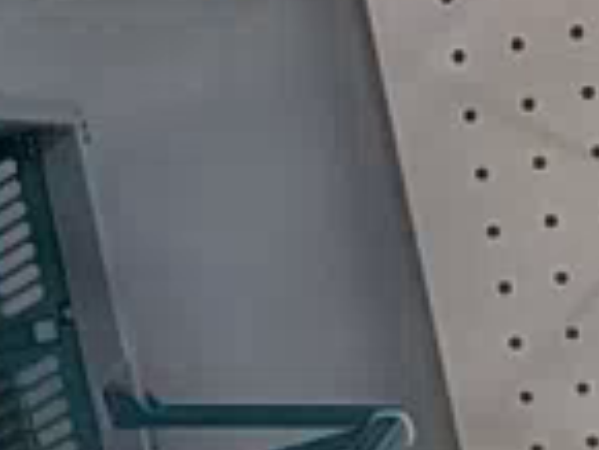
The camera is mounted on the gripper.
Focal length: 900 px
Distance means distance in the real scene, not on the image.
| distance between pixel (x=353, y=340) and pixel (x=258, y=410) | 13.0 cm |
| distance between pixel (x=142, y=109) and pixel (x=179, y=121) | 2.2 cm |
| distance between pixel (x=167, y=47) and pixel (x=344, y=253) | 14.5 cm |
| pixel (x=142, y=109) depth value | 51.1 cm |
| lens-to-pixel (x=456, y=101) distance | 43.0 cm |
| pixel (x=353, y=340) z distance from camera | 49.9 cm |
